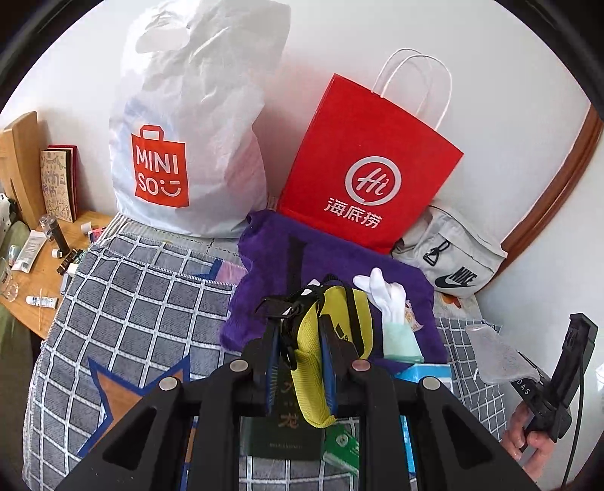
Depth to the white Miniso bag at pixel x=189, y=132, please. 17.8 centimetres
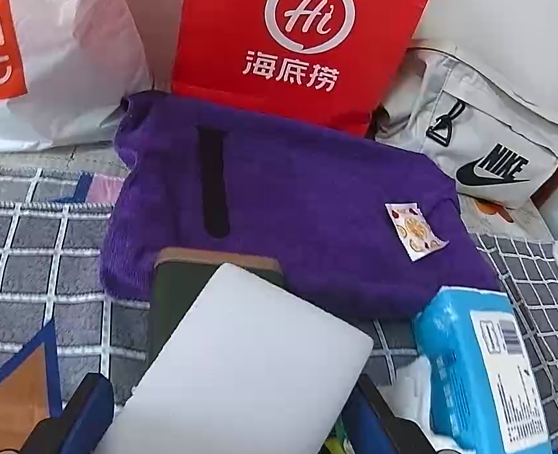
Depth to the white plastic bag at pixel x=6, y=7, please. 19.3 centimetres
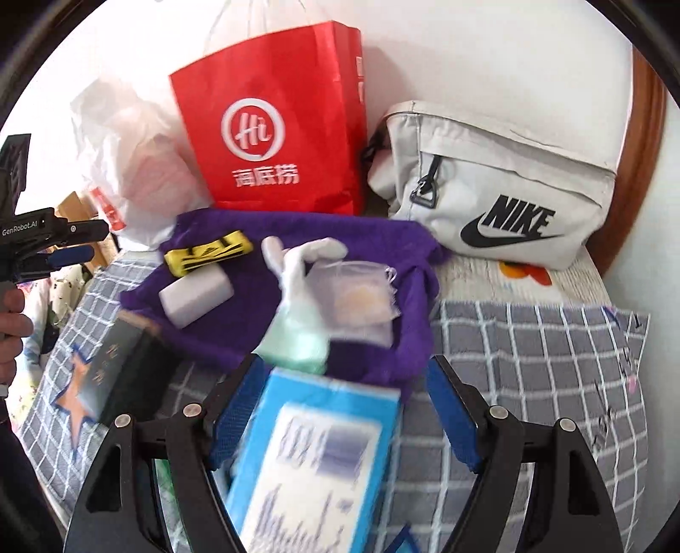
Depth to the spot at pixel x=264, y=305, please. 27.4 centimetres
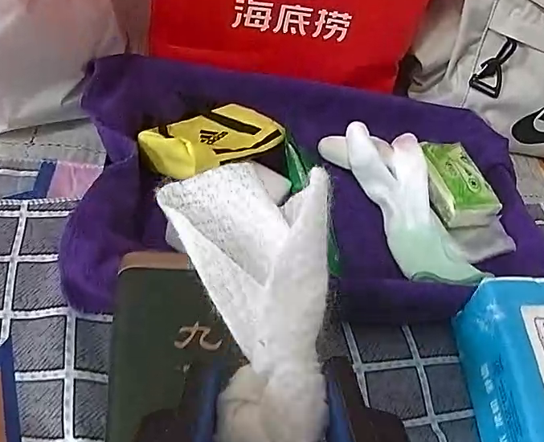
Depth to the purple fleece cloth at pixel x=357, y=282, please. 28.6 centimetres
